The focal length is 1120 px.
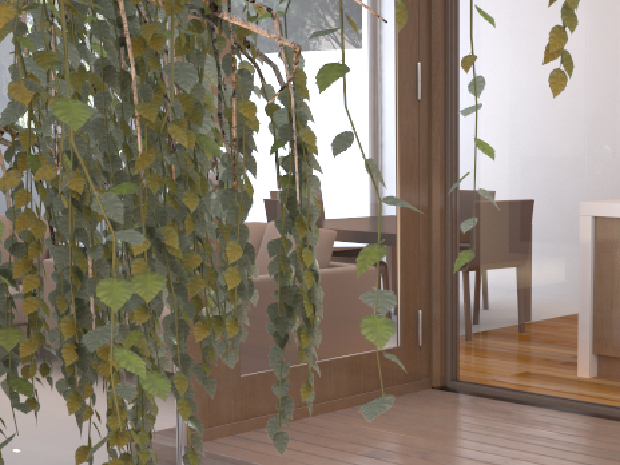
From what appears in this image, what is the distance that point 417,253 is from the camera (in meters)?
4.72

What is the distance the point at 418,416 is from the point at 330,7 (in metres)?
1.54

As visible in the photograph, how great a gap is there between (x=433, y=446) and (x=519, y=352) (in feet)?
2.51

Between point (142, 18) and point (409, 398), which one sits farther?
point (409, 398)

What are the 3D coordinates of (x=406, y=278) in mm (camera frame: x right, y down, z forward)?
(363, 183, 4693)

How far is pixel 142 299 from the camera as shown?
1.20 metres

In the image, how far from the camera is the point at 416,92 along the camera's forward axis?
467 centimetres

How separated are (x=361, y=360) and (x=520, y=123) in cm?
110

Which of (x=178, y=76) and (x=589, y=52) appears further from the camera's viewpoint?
(x=589, y=52)

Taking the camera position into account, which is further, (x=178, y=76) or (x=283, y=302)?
(x=283, y=302)

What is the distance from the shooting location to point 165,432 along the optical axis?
4.11 m

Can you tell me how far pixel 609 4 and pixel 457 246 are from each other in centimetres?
121

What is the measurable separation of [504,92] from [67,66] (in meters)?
3.86

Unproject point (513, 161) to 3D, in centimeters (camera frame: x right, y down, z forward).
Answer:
(74, -29, 446)

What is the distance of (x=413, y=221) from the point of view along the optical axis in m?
4.70

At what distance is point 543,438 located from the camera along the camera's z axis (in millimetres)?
3862

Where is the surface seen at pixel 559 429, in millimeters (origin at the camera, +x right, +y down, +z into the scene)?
(840, 700, 3969)

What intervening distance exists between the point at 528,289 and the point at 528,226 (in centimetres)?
25

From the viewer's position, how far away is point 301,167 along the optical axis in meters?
1.29

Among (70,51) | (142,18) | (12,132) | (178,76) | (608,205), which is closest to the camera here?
(70,51)

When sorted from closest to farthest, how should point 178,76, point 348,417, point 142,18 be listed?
point 178,76, point 142,18, point 348,417

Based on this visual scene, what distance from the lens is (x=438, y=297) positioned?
15.6 feet

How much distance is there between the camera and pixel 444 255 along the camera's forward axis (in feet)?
15.6
